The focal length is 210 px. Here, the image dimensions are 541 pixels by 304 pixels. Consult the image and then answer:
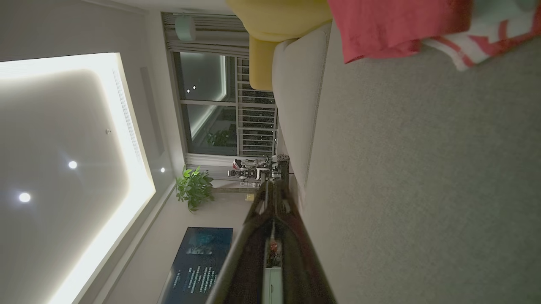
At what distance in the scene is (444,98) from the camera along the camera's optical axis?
0.451 feet

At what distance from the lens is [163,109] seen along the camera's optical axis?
378.5cm

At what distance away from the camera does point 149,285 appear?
256.8 centimetres

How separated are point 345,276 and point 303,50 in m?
0.727

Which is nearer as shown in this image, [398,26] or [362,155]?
[398,26]

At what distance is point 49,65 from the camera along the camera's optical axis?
72.36 inches

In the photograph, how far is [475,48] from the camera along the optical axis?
113 millimetres

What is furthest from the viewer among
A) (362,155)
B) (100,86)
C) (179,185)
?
(179,185)

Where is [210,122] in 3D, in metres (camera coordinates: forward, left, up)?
(4.308, 1.255, 0.968)

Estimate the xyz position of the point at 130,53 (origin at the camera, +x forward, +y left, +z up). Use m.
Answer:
(2.911, 2.005, 1.651)

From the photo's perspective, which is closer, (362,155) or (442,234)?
(442,234)

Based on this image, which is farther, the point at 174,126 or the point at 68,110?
the point at 174,126

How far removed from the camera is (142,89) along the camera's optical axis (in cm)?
325.3

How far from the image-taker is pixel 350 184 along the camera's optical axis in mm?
258

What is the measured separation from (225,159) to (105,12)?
2.860 meters

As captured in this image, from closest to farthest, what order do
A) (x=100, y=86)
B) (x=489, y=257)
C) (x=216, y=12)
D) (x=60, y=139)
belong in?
(x=489, y=257) → (x=60, y=139) → (x=100, y=86) → (x=216, y=12)

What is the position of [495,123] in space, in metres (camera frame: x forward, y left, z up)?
(0.108, -0.123, 0.025)

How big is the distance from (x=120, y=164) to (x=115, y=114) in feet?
2.291

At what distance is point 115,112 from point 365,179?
3.439m

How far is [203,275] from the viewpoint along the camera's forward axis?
2651 mm

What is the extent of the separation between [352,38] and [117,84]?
11.337 ft

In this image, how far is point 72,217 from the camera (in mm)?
2211

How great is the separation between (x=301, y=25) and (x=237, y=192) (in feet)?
11.797
